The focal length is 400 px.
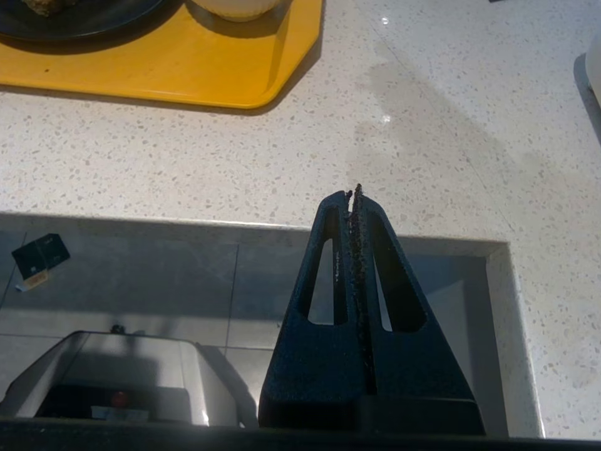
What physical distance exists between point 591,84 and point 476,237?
0.186 m

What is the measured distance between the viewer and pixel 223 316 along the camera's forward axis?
3.603 feet

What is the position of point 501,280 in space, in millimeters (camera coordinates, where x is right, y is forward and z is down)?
(149, 294, 41)

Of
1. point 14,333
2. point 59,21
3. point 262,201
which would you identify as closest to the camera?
point 262,201

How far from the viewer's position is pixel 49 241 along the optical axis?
1.155 m

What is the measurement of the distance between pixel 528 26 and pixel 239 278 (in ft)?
3.042

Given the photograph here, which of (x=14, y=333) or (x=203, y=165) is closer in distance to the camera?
(x=203, y=165)

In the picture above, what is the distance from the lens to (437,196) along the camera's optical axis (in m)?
0.303

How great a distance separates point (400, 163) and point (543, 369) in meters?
0.173

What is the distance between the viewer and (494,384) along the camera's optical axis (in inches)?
12.88

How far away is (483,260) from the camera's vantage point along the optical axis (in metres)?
0.406

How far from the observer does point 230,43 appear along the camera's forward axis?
1.150 feet

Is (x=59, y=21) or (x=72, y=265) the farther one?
(x=72, y=265)

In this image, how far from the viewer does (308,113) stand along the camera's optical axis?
1.070 ft

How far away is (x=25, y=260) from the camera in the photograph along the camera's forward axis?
113.2cm

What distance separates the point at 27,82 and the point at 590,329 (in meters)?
0.457

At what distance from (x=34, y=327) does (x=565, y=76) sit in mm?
1260

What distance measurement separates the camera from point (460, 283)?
40.0 centimetres

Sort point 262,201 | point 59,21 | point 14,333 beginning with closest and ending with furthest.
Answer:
point 262,201, point 59,21, point 14,333

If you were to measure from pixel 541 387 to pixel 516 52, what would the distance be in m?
0.292

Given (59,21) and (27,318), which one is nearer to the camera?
(59,21)

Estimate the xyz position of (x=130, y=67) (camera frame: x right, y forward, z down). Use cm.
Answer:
(-14.3, 33.6, -13.2)

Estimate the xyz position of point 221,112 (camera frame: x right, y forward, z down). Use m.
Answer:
(-0.064, 0.323, -0.091)
